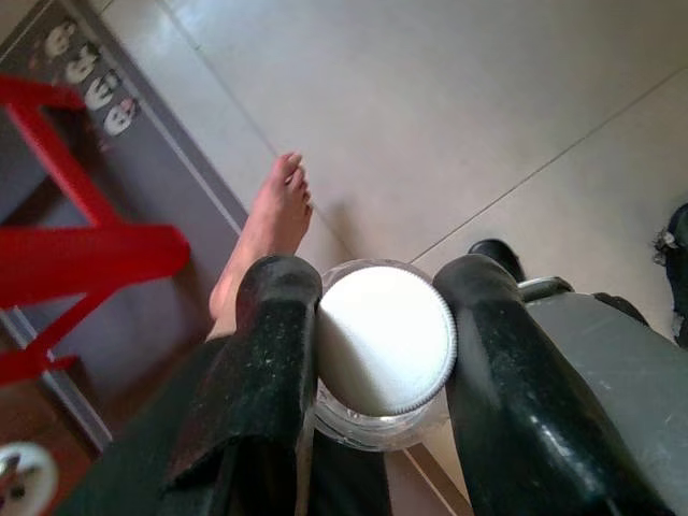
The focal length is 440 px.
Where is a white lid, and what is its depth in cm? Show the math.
Pixel: (385, 325)
Edge pixels: (387, 267), (387, 415)
Apparent size = 415 - 267 = 148 px
Real size ≈ 2.7 cm
Distance from the camera = focal length * real size / apparent size = 440 * 2.7 / 148 = 8.0 cm
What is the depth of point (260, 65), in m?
0.62
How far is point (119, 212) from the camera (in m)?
0.69
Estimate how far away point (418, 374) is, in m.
0.08
